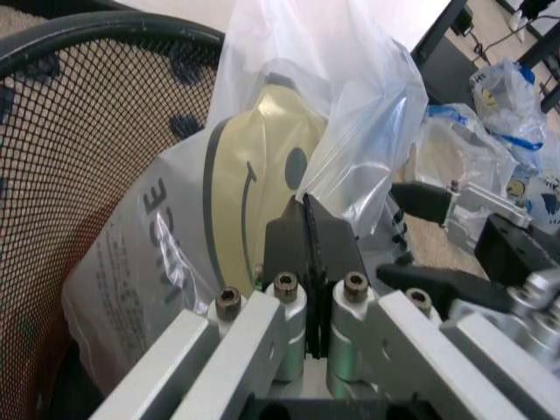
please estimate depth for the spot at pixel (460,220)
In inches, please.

The spot at pixel (460,220) sits about 9 inches away.

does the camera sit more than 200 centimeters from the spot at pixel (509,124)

No

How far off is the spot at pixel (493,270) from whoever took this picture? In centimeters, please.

About 19 centimeters.

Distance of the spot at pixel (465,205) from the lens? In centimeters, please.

I'd estimate 23 centimeters.

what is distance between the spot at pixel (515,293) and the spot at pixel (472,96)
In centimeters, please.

Roughly 113 centimeters in a straight line.

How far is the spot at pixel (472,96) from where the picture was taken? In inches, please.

42 inches, roughly.

